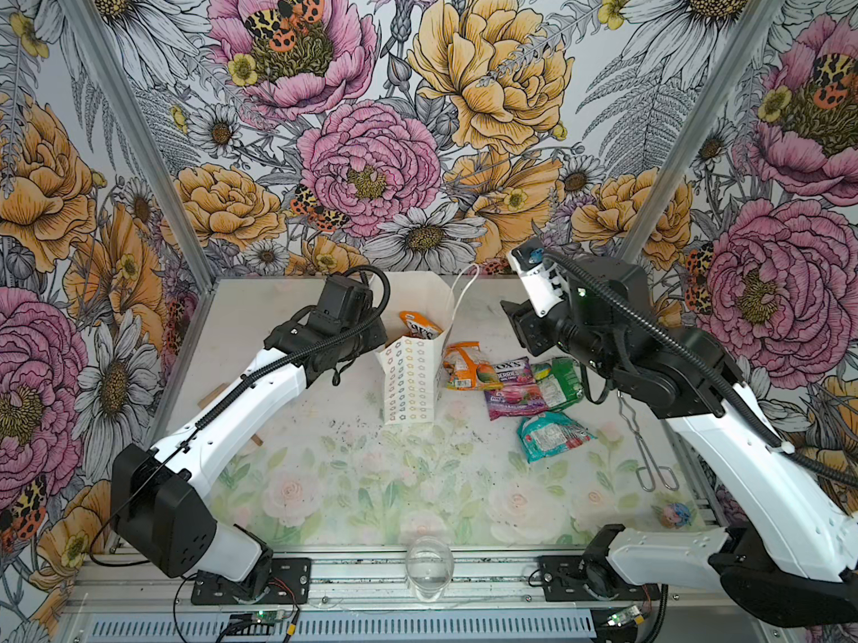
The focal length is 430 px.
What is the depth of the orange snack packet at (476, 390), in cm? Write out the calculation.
Real span ≈ 12.1 cm
Edge pixels: (450, 392), (502, 388)
Apparent span = √((502 − 450)² + (392 − 388)²) = 52 px
Distance = focal length × real span / apparent span = 430 × 12.1 / 52 = 100.1 cm
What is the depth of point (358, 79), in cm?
86.6
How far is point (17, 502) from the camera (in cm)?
64.2
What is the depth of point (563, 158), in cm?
100.0
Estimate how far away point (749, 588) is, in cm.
42.9
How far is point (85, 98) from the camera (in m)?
0.785
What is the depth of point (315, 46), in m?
0.824
